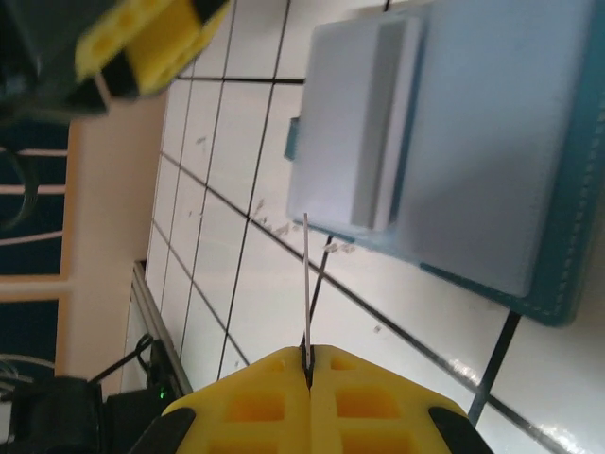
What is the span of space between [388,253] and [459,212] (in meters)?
0.042

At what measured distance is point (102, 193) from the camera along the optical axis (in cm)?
58.4

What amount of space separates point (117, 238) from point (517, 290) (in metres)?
0.634

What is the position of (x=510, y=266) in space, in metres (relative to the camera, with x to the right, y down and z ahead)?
(0.060, 0.010, 0.107)

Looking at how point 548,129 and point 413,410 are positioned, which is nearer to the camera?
point 413,410

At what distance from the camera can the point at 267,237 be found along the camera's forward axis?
26.0cm

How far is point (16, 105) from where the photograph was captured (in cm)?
12.0

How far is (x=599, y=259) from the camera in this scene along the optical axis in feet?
0.336

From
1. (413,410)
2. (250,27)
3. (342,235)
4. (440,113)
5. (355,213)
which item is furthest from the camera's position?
(250,27)

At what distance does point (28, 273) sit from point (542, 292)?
0.682 metres

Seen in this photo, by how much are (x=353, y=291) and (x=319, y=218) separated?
40 mm

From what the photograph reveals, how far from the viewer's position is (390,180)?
0.149 metres

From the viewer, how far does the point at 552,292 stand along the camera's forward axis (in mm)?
98

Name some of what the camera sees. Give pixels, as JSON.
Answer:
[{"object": "credit card", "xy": [306, 274]}]

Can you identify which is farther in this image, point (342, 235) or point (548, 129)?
point (342, 235)

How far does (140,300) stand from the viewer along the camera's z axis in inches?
23.15

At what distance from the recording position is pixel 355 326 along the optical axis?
18.2cm

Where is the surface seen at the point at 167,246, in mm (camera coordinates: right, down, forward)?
(-172, 20, 478)
